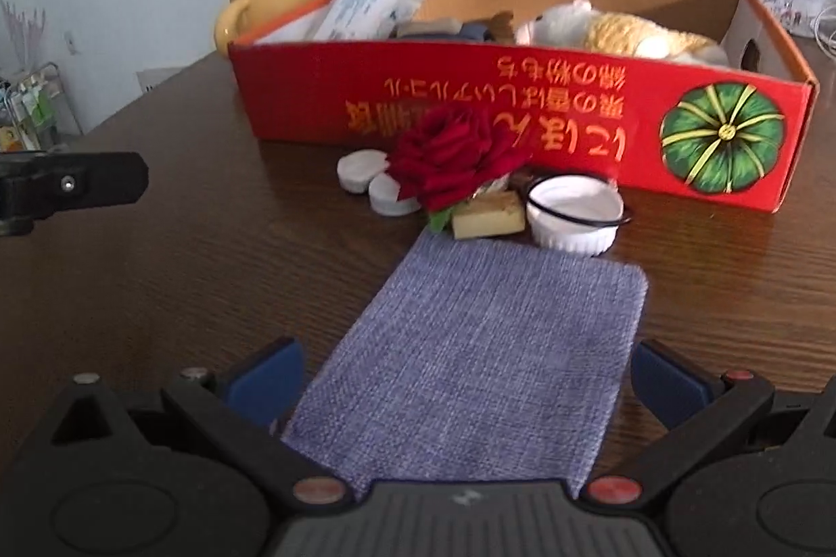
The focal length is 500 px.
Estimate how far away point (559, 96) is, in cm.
22.4
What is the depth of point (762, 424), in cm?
7.6
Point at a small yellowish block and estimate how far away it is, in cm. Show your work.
Pixel: (488, 215)
Edge pixels: (451, 217), (523, 210)
Size in the image = √((523 - 451)² + (217 - 210)²) = 72 px
True size ≈ 3.1 cm
Distance from the camera = focal length × true size / size in the image = 500 × 3.1 / 72 = 21.5 cm
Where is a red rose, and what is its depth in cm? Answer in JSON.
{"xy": [451, 158], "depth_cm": 20.1}
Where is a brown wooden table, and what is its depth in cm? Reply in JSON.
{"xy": [806, 297], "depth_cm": 17.6}
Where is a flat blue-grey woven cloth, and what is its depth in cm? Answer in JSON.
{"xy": [482, 357], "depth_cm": 16.8}
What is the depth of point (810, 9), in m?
0.44
